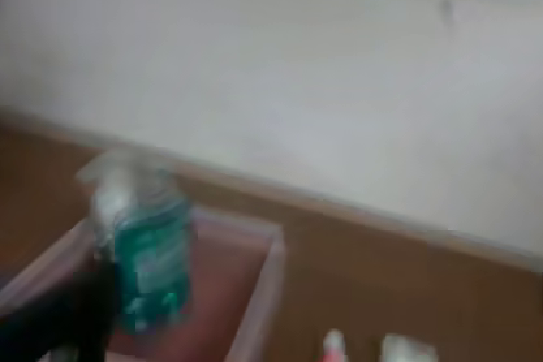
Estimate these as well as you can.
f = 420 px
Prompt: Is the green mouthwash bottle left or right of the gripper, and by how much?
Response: left by 16.6 centimetres

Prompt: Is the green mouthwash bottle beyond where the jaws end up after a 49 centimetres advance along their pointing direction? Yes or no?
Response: no

